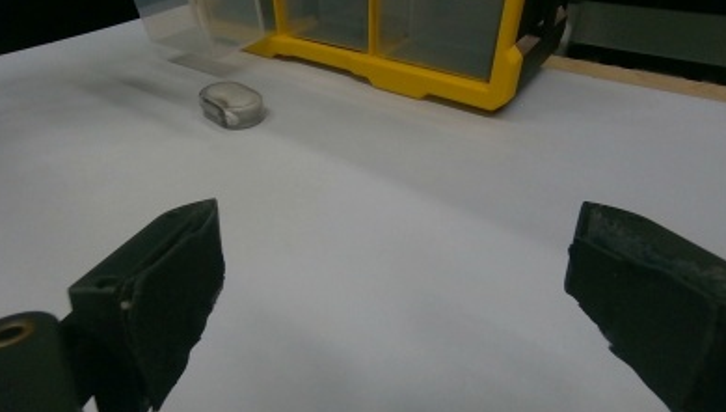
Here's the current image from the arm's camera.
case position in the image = [231, 103]
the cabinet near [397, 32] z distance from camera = 356 mm
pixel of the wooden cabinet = not in frame
